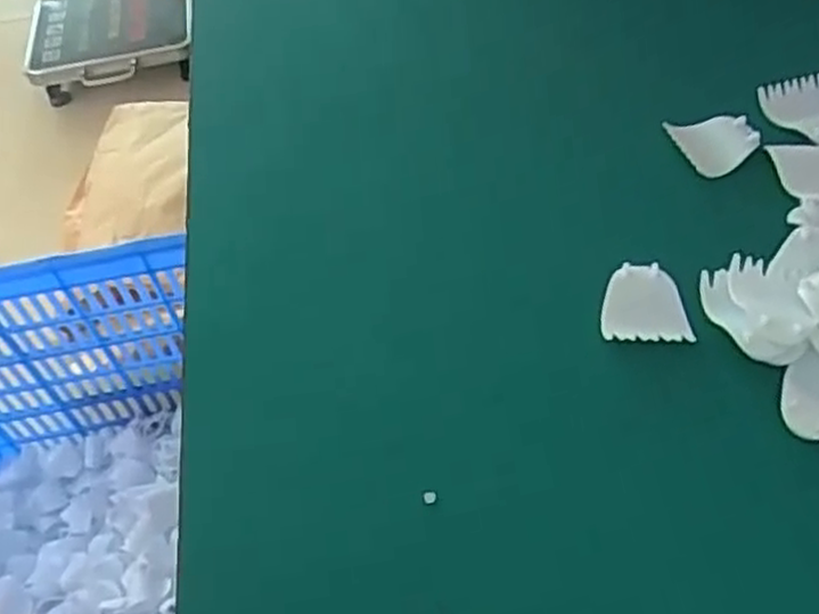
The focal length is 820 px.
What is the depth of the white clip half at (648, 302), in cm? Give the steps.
Edge pixels: (600, 330), (692, 331)
Actual size ≈ 4.4 cm
Apparent size = √((692 - 600)² + (331 - 330)²) = 92 px
Distance = focal length × actual size / apparent size = 820 × 4.4 / 92 = 39.2 cm
